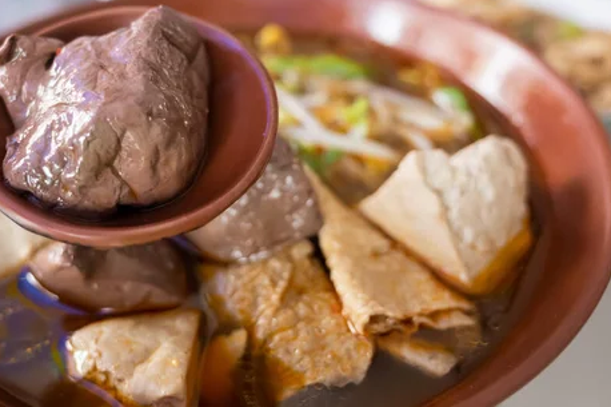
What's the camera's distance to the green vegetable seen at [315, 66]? It's roughly 43.0 cm from the lens.
